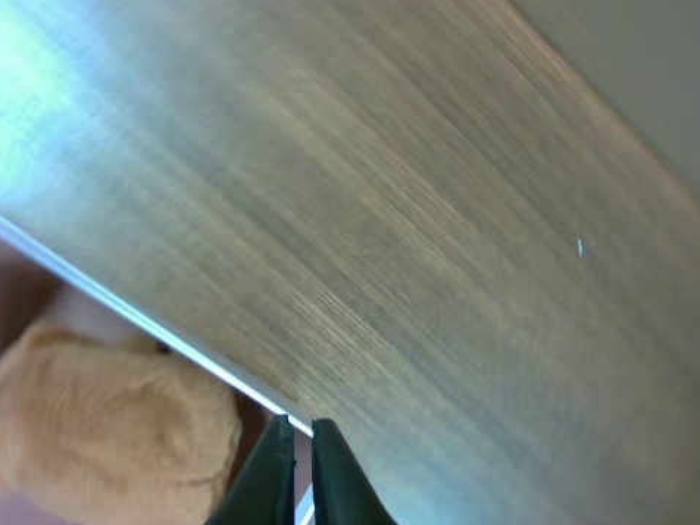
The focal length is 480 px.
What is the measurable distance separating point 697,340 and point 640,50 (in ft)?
0.681

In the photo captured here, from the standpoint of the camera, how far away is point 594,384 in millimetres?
329

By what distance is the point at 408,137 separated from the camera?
30.3 cm

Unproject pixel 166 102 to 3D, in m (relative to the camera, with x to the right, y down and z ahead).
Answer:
(-0.103, -0.091, 0.261)

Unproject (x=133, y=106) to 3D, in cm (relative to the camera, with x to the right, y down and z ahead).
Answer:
(-12.1, -8.7, 25.5)

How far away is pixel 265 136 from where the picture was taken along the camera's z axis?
0.276 metres

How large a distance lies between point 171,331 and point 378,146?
0.539 ft

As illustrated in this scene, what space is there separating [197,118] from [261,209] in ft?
0.207

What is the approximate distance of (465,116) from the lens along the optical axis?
31.7cm

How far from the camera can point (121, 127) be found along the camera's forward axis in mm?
252

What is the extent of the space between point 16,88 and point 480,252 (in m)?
0.283

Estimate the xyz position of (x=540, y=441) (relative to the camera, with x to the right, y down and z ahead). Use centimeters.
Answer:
(12.0, 11.4, 31.3)

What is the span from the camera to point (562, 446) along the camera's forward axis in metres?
0.317

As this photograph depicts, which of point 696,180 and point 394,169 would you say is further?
point 696,180

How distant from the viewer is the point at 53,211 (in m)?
0.239

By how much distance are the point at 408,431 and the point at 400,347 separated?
0.050m

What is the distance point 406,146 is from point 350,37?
76 mm

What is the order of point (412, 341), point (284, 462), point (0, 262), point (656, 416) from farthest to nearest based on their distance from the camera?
point (656, 416) → point (412, 341) → point (0, 262) → point (284, 462)

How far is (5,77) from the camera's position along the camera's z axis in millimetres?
236

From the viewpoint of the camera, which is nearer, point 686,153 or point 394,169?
point 394,169

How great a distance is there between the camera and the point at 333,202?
0.285 meters

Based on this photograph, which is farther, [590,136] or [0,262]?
[590,136]

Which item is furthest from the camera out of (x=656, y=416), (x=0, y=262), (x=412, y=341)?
(x=656, y=416)
